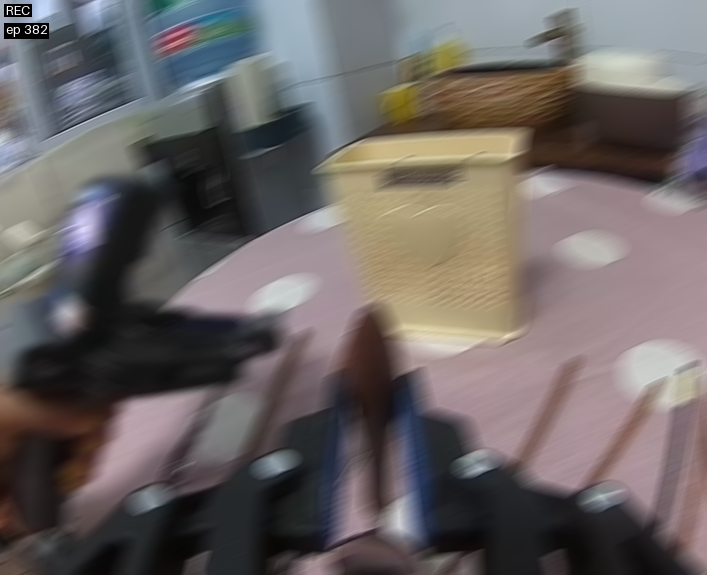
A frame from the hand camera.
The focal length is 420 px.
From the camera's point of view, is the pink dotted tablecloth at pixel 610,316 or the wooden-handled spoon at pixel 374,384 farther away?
the pink dotted tablecloth
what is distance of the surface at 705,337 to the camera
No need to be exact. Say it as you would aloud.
ten inches
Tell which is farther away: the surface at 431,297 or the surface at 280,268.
the surface at 280,268
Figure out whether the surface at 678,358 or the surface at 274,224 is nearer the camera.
the surface at 678,358
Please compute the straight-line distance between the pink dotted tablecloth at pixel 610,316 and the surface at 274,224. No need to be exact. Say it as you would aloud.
thirty-seven inches
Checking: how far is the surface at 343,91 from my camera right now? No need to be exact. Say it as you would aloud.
forty inches
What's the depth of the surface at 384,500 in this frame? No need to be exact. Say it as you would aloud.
five inches
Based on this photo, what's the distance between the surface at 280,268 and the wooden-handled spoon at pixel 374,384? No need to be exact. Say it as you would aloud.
seventeen inches
